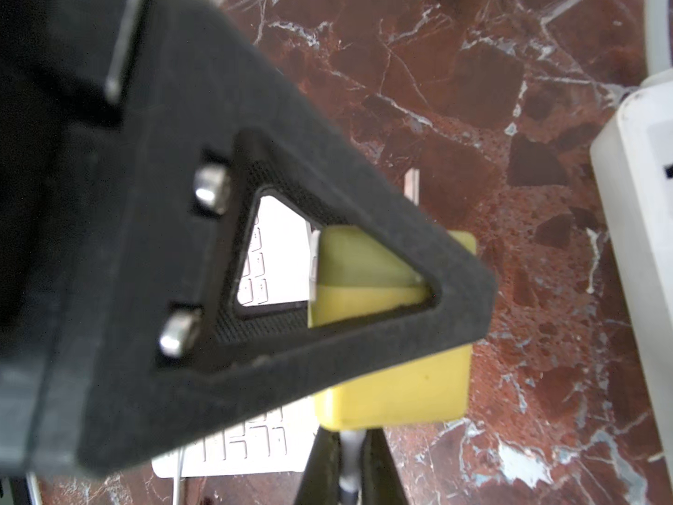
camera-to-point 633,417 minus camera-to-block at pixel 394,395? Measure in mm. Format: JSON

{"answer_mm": 47}

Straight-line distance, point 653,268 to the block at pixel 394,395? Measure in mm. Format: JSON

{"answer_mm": 104}

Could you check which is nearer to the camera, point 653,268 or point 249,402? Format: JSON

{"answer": "point 249,402"}

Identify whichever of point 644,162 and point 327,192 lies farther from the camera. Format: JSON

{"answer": "point 644,162"}

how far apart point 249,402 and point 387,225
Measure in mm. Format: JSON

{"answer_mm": 38}

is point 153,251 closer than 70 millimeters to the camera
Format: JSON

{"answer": true}

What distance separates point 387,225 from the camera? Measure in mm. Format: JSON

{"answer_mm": 62}

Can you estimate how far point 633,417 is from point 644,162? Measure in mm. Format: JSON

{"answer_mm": 94}

